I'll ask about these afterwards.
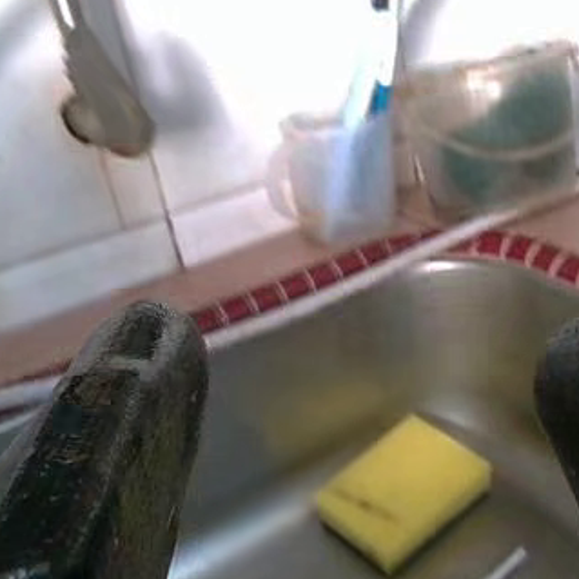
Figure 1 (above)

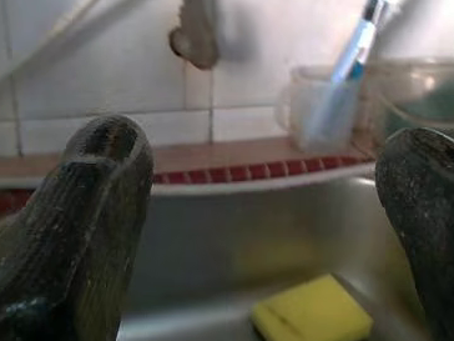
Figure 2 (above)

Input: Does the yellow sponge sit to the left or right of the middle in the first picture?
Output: right
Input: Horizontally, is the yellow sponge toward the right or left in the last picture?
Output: right
